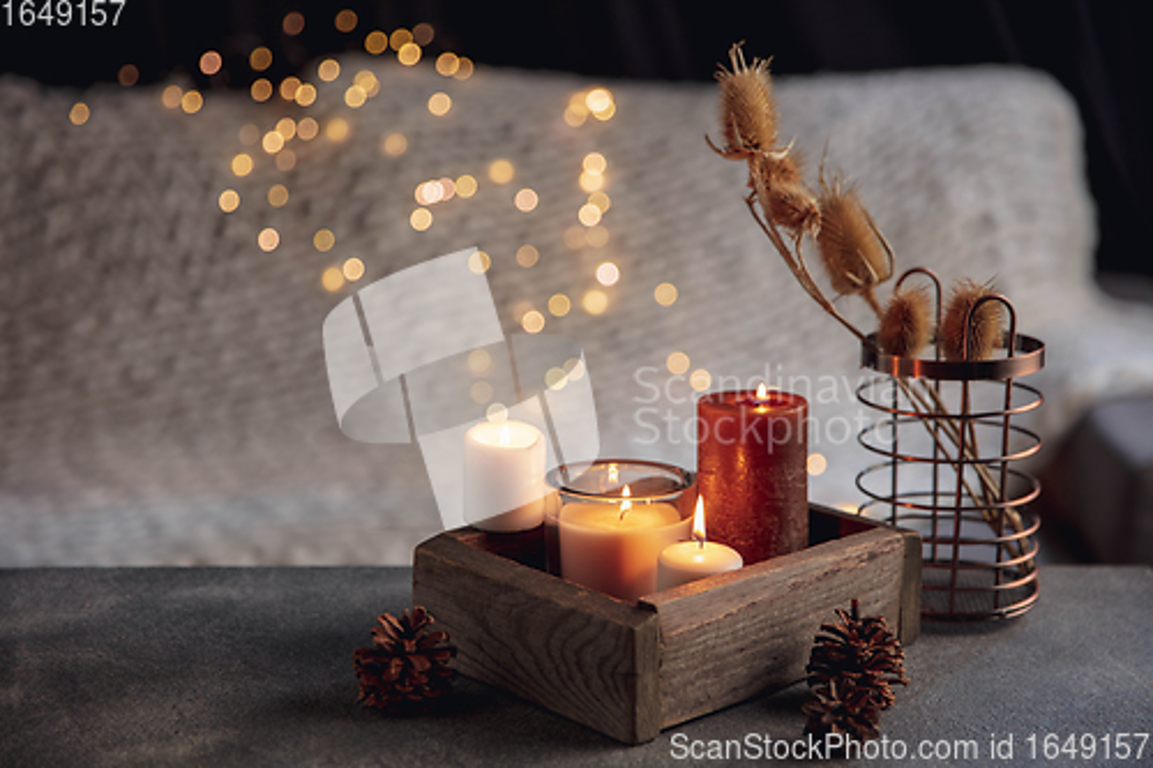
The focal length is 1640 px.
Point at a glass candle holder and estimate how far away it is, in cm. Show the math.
Position in the image: (616, 522)
Opposite edges: (547, 559), (692, 480)
Apparent span = √((692 − 547)² + (559 − 480)²) = 165 px
Real span ≈ 9.6 cm
Distance = focal length × real span ÷ apparent span = 1640 × 9.6 ÷ 165 = 95.4 cm
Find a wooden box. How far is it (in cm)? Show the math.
Position in the image: (658, 630)
Opposite edges: (455, 635), (916, 603)
Apparent span = √((916 − 455)² + (635 − 603)²) = 462 px
Real span ≈ 25.8 cm
Distance = focal length × real span ÷ apparent span = 1640 × 25.8 ÷ 462 = 91.6 cm
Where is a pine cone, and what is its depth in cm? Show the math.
Position in the image: (858, 656)
Opposite edges: (817, 635), (907, 683)
Apparent span = √((907 − 817)² + (683 − 635)²) = 102 px
Real span ≈ 5.7 cm
Distance = focal length × real span ÷ apparent span = 1640 × 5.7 ÷ 102 = 91.6 cm
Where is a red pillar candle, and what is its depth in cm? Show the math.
Position in the image: (755, 471)
Opposite edges: (745, 390), (766, 559)
Apparent span = √((766 − 745)² + (559 − 390)²) = 170 px
Real span ≈ 10.0 cm
Distance = focal length × real span ÷ apparent span = 1640 × 10.0 ÷ 170 = 96.5 cm
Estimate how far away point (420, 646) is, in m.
0.929
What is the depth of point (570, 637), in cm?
88.7
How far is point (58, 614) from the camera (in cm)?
106.3
